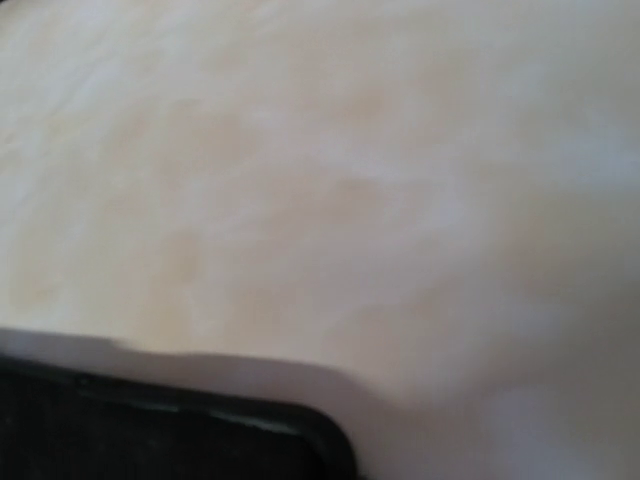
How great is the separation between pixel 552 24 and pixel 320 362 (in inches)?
3.46

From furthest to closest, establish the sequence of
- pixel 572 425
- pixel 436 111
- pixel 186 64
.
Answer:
1. pixel 186 64
2. pixel 436 111
3. pixel 572 425

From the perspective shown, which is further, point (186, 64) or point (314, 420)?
point (186, 64)

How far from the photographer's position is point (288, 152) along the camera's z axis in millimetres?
119

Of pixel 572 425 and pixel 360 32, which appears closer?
pixel 572 425

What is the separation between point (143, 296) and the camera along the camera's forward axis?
13.0cm

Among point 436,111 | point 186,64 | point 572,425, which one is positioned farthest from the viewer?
point 186,64

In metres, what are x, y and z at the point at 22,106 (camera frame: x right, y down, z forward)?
(-0.111, -0.051, 0.174)

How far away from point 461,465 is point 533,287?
0.04m

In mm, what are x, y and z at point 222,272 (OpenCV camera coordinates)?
(-22, 8, 121)

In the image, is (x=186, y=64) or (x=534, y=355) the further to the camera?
(x=186, y=64)

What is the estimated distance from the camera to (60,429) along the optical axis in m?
0.12

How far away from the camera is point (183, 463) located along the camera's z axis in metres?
0.11

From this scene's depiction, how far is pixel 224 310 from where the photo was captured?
119mm

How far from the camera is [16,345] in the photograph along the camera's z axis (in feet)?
0.49

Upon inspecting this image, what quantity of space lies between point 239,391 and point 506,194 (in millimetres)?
72

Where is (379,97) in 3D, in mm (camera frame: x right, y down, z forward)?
(15, -32, 112)

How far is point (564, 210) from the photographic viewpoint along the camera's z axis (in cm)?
9.1

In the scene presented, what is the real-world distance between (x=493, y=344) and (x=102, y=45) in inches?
5.97

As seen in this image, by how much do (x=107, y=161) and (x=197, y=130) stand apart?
0.112 ft

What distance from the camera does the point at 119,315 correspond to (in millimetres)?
133

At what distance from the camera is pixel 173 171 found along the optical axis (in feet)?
0.44

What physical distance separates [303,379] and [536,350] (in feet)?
0.16
